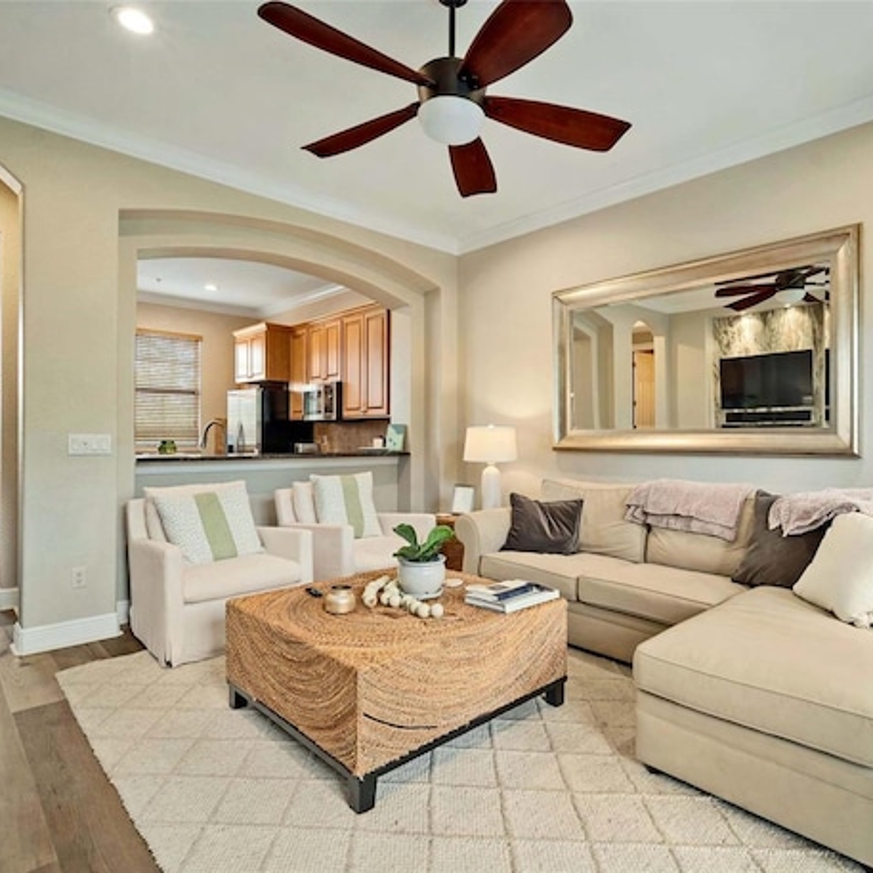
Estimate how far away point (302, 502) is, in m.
4.121
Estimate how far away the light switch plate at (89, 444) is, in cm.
330.9
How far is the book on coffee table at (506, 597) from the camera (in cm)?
239.8
